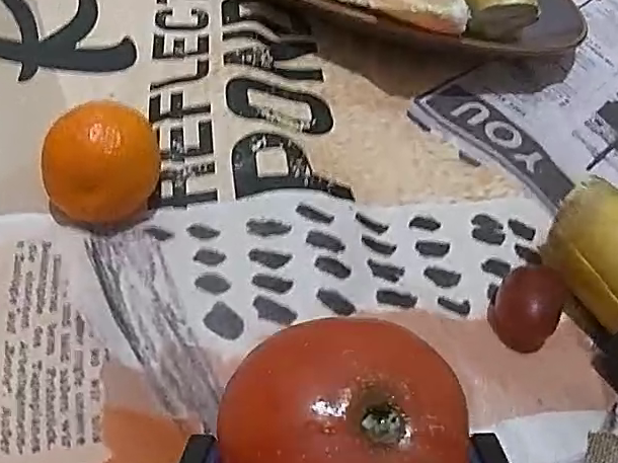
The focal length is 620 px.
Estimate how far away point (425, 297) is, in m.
0.19
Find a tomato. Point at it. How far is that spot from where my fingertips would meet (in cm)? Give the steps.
Where the fingertips would meet: pixel (346, 454), depth ≈ 13.1 cm
Tomato: pixel (343, 438), depth ≈ 9.9 cm
Forward = object depth - fingertip depth = 9.9 - 13.1 = -3.2 cm
Right of the fingertips ≈ 0.0 cm
Down from the fingertips ≈ -1.1 cm
Total distance = sqrt(forward^2 + right^2 + down^2) = sqrt((-3.2)^2 + 0.0^2 + (-1.1)^2) = 3.4 cm
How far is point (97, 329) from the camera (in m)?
0.15
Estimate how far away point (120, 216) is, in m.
0.18
